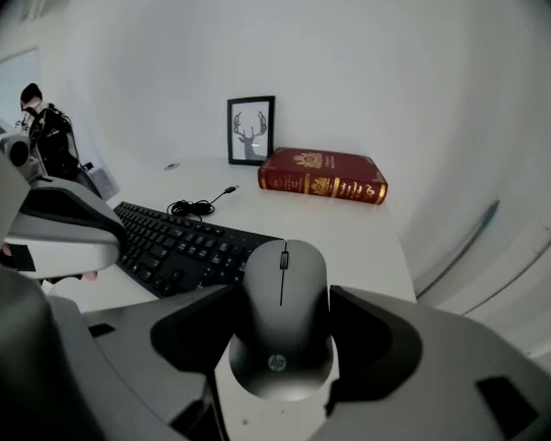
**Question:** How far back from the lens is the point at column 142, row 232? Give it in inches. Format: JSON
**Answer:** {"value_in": 8.6}

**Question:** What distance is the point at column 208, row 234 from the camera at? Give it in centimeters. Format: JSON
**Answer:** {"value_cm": 21.6}

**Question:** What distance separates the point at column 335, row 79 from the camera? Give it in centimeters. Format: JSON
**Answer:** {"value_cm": 27.1}

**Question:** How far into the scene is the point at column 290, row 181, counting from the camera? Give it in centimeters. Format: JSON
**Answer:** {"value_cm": 30.2}

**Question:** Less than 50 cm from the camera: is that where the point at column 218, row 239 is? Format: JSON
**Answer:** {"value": true}

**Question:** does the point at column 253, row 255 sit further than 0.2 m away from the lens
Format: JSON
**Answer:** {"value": false}

